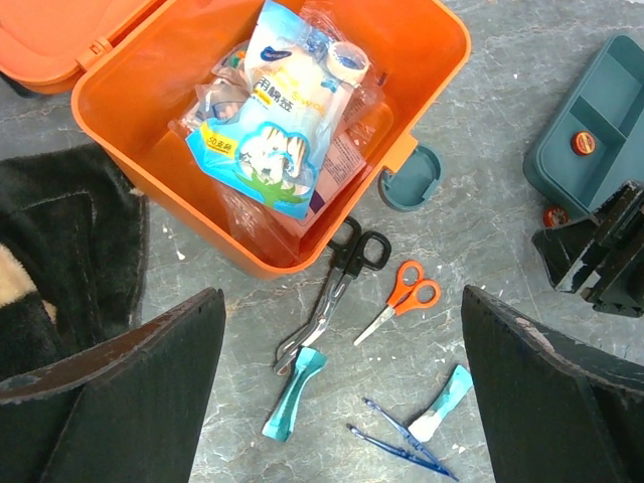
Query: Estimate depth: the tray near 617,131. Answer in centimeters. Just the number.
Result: 43.7
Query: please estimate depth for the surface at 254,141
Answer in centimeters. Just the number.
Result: 29.1
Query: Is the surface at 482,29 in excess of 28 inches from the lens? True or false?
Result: false
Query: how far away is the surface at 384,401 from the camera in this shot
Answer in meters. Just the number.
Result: 0.367
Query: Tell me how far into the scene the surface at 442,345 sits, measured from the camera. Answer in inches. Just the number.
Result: 15.2
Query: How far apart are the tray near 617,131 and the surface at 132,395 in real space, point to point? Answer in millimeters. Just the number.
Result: 515
